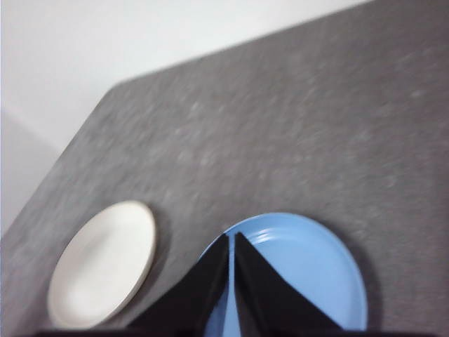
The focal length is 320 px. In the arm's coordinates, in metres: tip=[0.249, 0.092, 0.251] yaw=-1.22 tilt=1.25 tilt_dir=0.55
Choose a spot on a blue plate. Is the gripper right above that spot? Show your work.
Blue plate: pixel (297, 245)
Spot straight below the gripper: below the picture
Gap right in the picture ~ -0.039 m
Gap up in the picture ~ 0.134 m
Picture right, in the arm's axes = (cos(yaw), sin(yaw)) = (cos(-1.22), sin(-1.22)) = (0.344, -0.939)
Picture up, in the arm's axes = (-sin(yaw), cos(yaw)) = (0.939, 0.344)
Move = gap right * picture right + gap up * picture up = -0.039 * (0.344, -0.939) + 0.134 * (0.939, 0.344) = (0.112, 0.083) m
Goal = tip + move = (0.249, 0.092) + (0.112, 0.083) = (0.361, 0.175) m
Length of the move = sqrt(0.112**2 + 0.083**2) = 0.139 m
Lined up (within 0.02 m)? 0.139 >= 0.02, so no
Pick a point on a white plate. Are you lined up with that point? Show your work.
White plate: pixel (102, 268)
Spot straight below the gripper: below the picture
Gap right in the picture ~ -0.353 m
Gap up in the picture ~ 0.189 m
Picture right, in the arm's axes = (cos(yaw), sin(yaw)) = (cos(-1.22), sin(-1.22)) = (0.344, -0.939)
Picture up, in the arm's axes = (-sin(yaw), cos(yaw)) = (0.939, 0.344)
Move = gap right * picture right + gap up * picture up = -0.353 * (0.344, -0.939) + 0.189 * (0.939, 0.344) = (0.056, 0.396) m
Goal = tip + move = (0.249, 0.092) + (0.056, 0.396) = (0.305, 0.488) m
Length of the move = sqrt(0.056**2 + 0.396**2) = 0.400 m
Lined up (within 0.02 m)? 0.400 >= 0.02, so no
